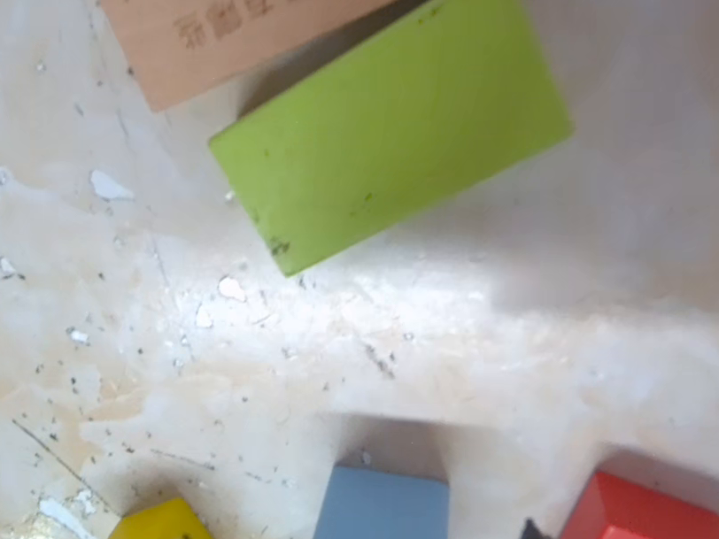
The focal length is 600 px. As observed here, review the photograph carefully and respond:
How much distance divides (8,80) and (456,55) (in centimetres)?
10.1

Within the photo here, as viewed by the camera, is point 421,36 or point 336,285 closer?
point 421,36

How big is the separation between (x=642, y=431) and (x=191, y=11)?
0.408 feet

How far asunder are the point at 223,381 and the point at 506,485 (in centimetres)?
7.4

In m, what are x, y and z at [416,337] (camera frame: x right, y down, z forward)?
(0.013, 0.014, 0.136)

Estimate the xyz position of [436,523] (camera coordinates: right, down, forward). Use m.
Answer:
(0.017, 0.054, 0.138)

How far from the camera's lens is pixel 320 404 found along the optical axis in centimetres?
14.9

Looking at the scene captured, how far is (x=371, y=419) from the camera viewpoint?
0.484 feet

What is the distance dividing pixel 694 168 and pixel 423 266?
0.06 m

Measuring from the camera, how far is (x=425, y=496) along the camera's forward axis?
145 mm

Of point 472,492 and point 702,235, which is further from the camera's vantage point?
point 472,492

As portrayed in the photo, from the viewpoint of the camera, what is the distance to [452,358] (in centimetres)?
13.6

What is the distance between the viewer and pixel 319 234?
0.12 metres

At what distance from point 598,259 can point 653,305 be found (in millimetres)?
15

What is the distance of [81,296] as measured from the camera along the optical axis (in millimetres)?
150

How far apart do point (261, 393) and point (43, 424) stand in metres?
0.07

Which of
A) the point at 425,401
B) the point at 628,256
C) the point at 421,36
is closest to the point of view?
the point at 421,36

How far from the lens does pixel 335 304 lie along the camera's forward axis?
13.7 cm

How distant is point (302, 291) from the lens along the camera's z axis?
138 millimetres

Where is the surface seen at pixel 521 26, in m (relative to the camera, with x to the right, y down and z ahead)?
(0.026, -0.037, 0.096)

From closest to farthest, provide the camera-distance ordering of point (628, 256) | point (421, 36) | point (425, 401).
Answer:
point (421, 36)
point (628, 256)
point (425, 401)

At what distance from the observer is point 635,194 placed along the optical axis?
116 mm

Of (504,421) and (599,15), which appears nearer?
(599,15)
